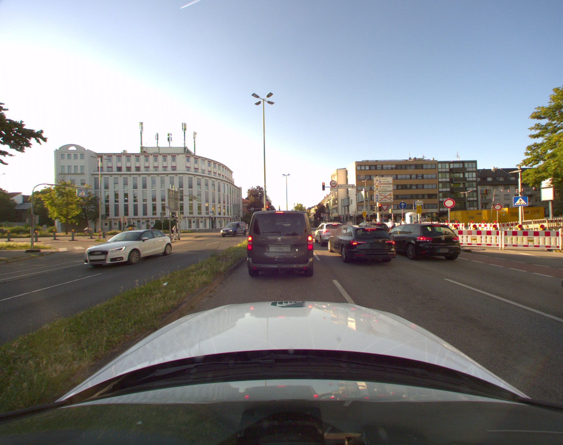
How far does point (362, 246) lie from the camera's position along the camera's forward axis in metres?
7.28

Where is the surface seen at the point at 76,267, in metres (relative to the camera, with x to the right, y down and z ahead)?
(-8.56, 1.88, 8.62)

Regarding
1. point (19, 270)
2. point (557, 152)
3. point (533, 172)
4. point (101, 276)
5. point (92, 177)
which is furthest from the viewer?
point (92, 177)

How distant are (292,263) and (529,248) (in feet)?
46.8

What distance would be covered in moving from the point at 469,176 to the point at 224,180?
239 feet

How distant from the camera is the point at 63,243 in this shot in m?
25.7

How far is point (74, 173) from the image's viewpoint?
2119 inches

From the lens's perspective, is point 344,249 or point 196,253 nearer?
point 344,249

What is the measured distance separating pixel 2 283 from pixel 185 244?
11294mm

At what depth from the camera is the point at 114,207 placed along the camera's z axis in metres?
55.9

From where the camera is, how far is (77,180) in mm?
54267

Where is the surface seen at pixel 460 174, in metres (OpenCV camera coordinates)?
(50.44, -13.20, 60.64)

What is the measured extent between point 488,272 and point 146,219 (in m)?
68.0

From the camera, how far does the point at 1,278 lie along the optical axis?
7.27m

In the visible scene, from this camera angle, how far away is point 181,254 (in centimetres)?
1126

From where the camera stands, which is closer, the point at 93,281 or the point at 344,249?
the point at 93,281

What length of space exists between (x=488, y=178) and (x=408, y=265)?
79246mm

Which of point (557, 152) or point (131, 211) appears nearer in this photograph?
point (557, 152)

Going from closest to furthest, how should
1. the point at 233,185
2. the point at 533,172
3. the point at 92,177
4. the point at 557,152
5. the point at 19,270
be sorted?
1. the point at 19,270
2. the point at 557,152
3. the point at 533,172
4. the point at 92,177
5. the point at 233,185

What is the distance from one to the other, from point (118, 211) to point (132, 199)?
4.81 meters

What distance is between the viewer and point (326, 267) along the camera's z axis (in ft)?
23.7

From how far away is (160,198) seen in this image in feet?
187

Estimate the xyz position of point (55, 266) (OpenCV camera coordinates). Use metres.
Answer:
(-10.29, 1.99, 9.43)
